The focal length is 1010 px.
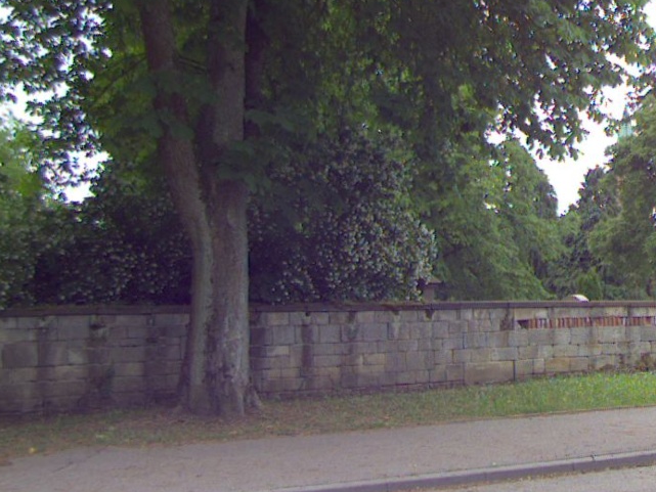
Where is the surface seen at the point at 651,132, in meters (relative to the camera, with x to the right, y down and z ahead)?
(17.14, -5.82, 51.78)

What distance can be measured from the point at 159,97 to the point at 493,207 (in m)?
30.3

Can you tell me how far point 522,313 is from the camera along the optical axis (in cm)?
1669

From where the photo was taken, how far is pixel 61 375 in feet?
45.5

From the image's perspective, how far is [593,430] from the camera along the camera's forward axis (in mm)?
10918

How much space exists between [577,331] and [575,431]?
674 cm

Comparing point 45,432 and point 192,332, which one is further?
point 192,332

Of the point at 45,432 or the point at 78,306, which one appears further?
the point at 78,306

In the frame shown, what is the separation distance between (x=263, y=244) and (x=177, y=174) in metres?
3.03

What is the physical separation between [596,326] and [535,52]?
5619 millimetres

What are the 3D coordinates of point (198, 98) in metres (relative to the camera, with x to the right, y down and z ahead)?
(-1.58, -1.77, 13.13)

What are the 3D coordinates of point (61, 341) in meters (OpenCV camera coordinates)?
(-3.41, 1.20, 13.90)

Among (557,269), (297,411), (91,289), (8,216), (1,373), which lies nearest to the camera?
(297,411)

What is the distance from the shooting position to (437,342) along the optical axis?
1588 centimetres

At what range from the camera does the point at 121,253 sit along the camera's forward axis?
589 inches

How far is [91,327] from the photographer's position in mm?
14026

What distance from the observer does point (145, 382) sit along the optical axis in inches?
561

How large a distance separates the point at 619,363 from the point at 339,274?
214 inches

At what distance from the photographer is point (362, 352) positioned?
608 inches

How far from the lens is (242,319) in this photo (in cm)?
1481

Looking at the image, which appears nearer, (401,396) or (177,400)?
(177,400)

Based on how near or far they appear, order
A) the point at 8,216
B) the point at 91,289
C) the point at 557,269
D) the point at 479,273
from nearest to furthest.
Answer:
the point at 91,289, the point at 8,216, the point at 479,273, the point at 557,269

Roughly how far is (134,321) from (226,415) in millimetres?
2646
